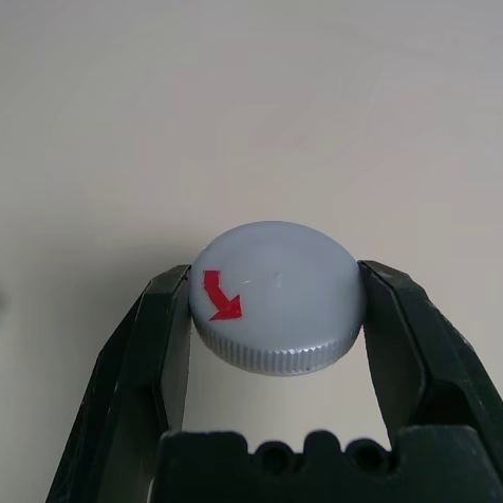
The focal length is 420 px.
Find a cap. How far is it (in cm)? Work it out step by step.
Pixel: (277, 296)
Edge pixels: (190, 299), (365, 299)
Size in the image = 365 - 190 = 175 px
True size ≈ 4.8 cm
Distance = focal length · true size / size in the image = 420 · 4.8 / 175 = 11.5 cm
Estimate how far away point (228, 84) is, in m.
0.342
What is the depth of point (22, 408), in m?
0.188
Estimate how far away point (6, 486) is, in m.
0.169
